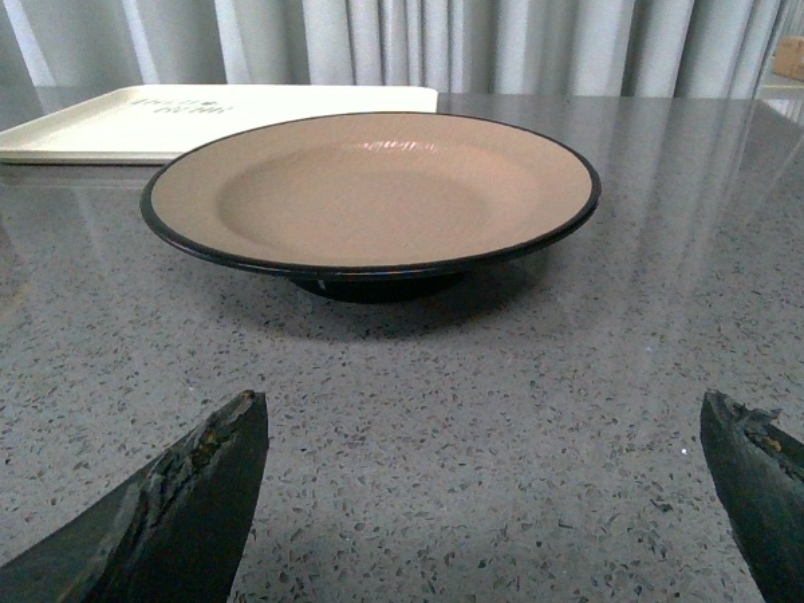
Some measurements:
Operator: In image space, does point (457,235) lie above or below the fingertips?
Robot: Above
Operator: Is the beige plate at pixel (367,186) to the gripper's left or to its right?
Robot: Left
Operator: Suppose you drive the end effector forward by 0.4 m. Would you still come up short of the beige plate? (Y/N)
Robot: N
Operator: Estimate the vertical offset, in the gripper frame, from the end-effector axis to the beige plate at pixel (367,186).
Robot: 0.043 m down
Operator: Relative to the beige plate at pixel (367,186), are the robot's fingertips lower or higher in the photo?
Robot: Lower
